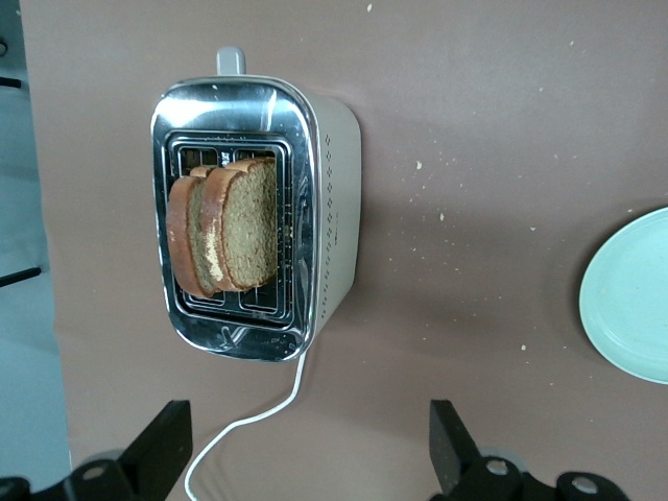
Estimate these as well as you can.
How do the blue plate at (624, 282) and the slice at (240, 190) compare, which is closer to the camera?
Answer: the slice
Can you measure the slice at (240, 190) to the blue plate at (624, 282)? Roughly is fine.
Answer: 41 centimetres
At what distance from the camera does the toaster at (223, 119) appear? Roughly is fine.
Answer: 32 centimetres
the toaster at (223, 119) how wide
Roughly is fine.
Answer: 21 centimetres
